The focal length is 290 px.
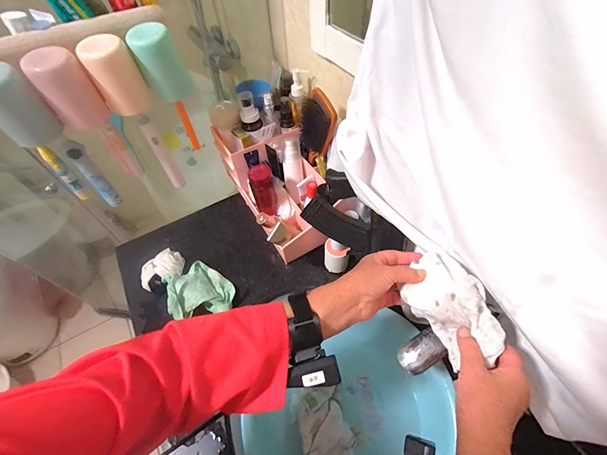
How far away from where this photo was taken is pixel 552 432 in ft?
1.226

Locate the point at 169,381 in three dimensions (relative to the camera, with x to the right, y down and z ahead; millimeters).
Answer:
(-120, 138, 257)

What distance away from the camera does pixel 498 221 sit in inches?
12.38

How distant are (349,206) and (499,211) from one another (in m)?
0.310

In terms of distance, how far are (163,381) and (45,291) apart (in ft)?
4.967

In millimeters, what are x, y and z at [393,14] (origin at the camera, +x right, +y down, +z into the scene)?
(94, -222, 300)

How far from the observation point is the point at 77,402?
216 millimetres

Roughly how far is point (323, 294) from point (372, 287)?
0.195ft

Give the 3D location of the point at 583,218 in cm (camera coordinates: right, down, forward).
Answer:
(24.8, -0.8, 25.5)

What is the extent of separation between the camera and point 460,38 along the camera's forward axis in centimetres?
25.9

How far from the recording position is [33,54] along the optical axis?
0.402 m

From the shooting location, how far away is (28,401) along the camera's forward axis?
208mm

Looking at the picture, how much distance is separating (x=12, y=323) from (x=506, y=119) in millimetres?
1874

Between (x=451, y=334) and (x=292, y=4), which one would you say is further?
(x=292, y=4)

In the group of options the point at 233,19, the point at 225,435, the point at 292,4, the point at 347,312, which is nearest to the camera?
the point at 347,312

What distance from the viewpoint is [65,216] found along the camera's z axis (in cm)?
148.0

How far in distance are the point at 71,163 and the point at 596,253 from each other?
73.8 centimetres

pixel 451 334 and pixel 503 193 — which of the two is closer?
pixel 503 193

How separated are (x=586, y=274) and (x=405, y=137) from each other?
0.753 ft

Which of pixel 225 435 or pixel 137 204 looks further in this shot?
pixel 137 204

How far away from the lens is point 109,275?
1.545 metres

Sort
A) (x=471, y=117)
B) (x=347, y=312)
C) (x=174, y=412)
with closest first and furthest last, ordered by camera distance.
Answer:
(x=174, y=412) → (x=471, y=117) → (x=347, y=312)

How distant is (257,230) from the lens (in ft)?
2.277
